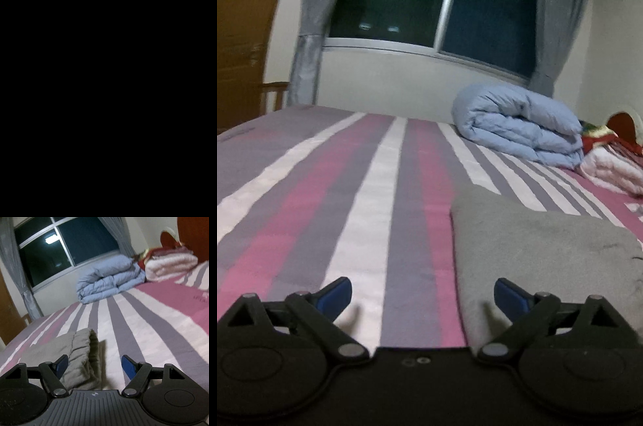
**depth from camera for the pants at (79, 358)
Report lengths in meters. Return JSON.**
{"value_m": 0.202}

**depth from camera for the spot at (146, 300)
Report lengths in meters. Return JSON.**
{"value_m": 0.511}

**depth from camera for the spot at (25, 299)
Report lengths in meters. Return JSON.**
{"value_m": 1.550}

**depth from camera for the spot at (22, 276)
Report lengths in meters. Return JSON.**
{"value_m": 1.454}

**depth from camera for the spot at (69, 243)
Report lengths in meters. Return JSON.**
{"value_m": 1.521}

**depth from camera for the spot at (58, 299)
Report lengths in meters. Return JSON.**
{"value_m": 1.728}

